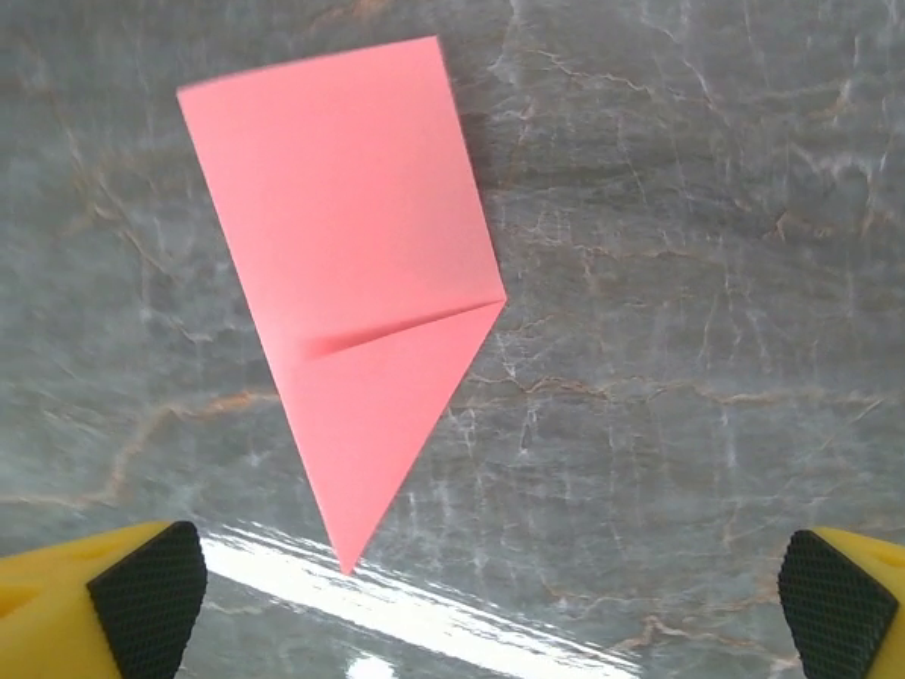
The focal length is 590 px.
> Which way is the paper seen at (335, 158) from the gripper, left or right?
left
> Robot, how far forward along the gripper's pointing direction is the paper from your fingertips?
0.15 m
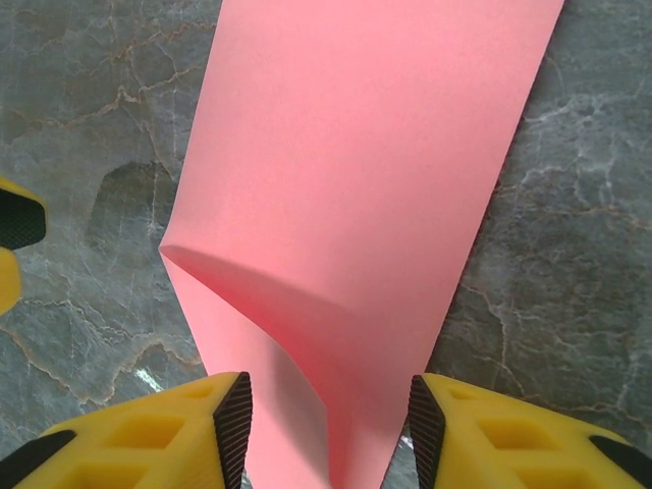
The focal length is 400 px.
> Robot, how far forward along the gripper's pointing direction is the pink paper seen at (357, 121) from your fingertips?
0.04 m
